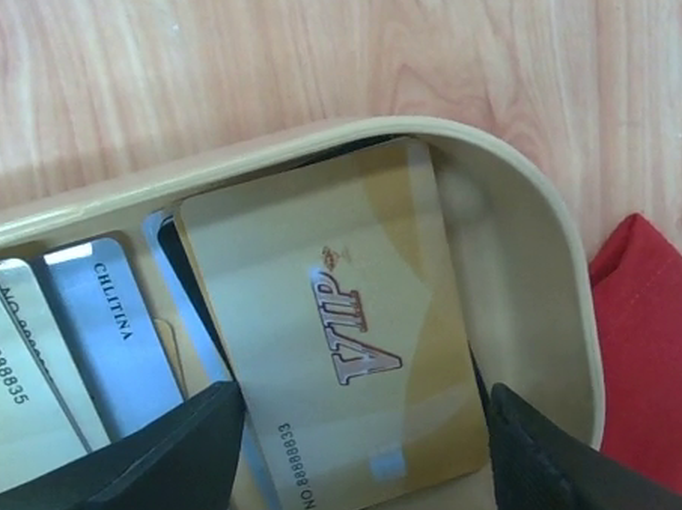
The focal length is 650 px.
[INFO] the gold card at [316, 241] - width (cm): 5
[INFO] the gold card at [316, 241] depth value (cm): 13
